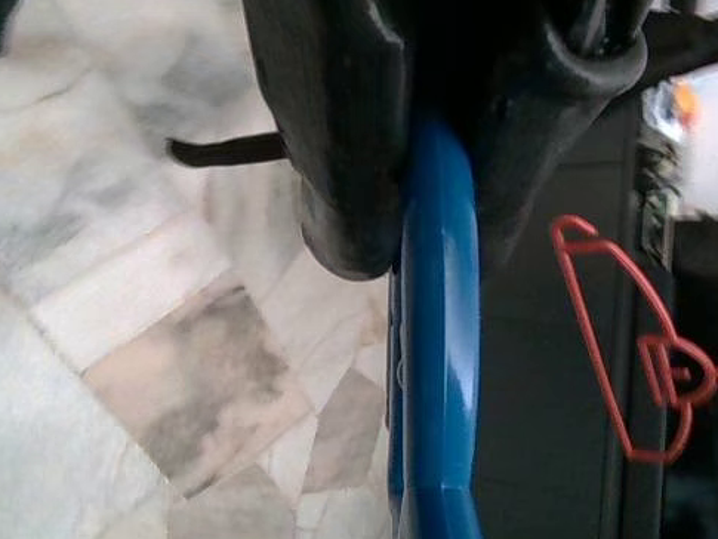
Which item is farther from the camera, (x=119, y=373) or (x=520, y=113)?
(x=119, y=373)

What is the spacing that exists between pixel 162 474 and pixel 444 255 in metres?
0.96

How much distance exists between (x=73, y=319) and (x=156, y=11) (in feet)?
1.52

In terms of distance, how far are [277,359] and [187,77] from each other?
0.48 metres

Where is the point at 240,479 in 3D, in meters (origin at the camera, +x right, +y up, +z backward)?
(-0.197, -0.352, -1.019)

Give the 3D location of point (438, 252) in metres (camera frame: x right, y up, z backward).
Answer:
(0.008, 0.002, -0.060)

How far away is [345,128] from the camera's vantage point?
0.198 ft

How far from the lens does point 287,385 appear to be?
109.1cm

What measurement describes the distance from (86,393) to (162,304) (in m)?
0.16

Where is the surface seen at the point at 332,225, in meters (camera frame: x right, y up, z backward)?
(-0.003, 0.006, -0.078)

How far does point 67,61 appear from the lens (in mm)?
843

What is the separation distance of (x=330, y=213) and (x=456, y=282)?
0.071 feet

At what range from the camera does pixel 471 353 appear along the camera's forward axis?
62 millimetres

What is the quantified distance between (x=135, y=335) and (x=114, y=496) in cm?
22.7

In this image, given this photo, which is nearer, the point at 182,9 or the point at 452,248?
the point at 452,248

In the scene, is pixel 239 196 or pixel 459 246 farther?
pixel 239 196

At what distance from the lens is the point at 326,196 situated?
2.85 inches

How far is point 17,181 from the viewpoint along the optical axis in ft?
2.61

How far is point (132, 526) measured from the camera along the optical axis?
88.1 cm

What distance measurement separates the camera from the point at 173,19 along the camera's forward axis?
3.062 ft

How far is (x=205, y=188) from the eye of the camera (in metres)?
0.97
